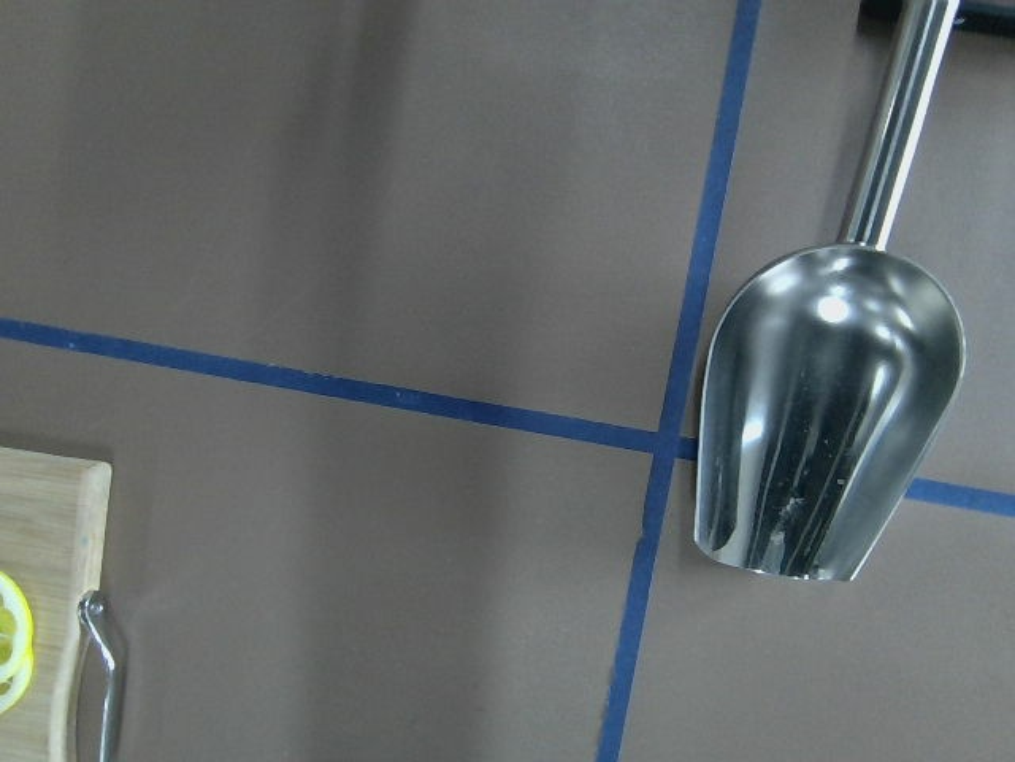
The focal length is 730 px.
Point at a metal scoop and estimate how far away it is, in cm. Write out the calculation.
Position in the image: (836, 356)
Opposite edges: (788, 256), (963, 343)
Span in the image = sqrt((963 - 788)**2 + (343 - 256)**2) = 195 px
True span ~ 7.6 cm
Distance from the camera = focal length * true span / span in the image = 730 * 7.6 / 195 = 28.5 cm
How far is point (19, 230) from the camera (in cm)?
35.7
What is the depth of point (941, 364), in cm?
28.6
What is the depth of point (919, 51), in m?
0.269
